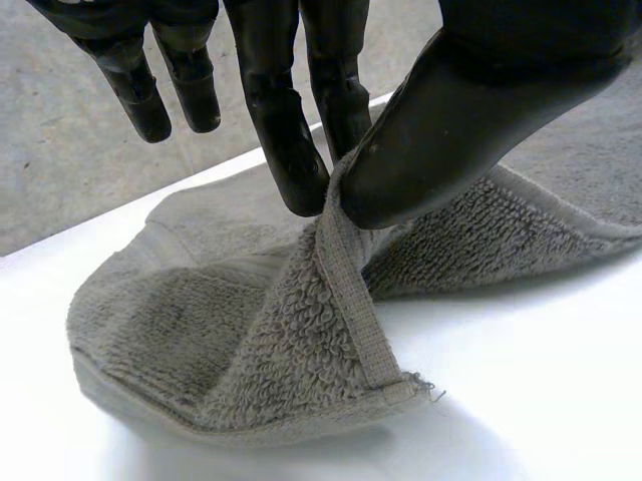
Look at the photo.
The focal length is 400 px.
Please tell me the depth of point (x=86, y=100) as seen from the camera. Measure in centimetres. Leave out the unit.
56.6
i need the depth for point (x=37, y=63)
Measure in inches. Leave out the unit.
20.6
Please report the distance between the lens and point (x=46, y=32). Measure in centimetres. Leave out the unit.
52.5
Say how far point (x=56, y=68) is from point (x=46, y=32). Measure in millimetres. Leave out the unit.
45
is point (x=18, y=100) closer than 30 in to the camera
yes
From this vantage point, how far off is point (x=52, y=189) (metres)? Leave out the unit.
0.558
